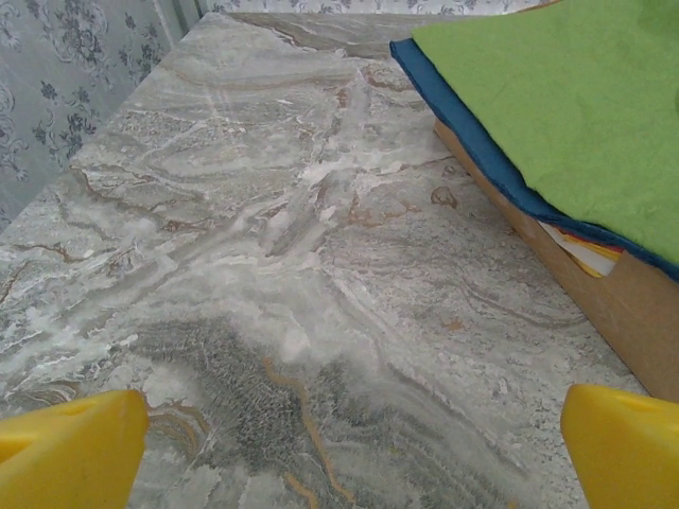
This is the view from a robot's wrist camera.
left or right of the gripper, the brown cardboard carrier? Right.
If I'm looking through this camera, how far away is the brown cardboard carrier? 140 mm.
